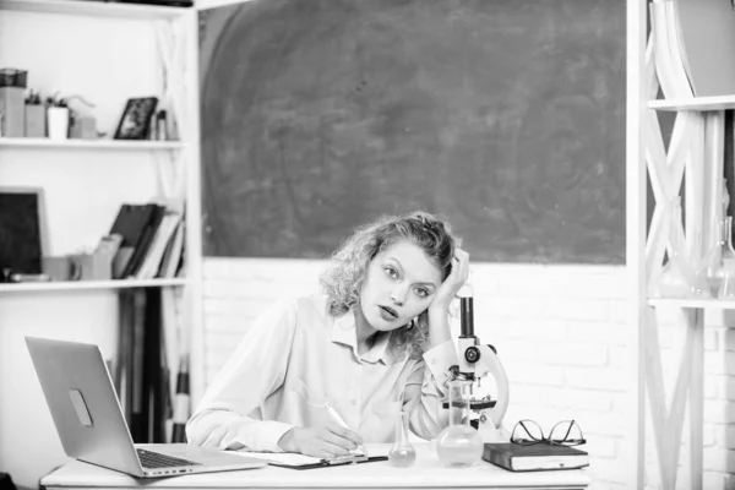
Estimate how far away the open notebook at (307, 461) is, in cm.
256.8
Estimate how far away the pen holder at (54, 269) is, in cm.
473.0
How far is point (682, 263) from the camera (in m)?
3.23
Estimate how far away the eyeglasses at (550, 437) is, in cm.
392.8
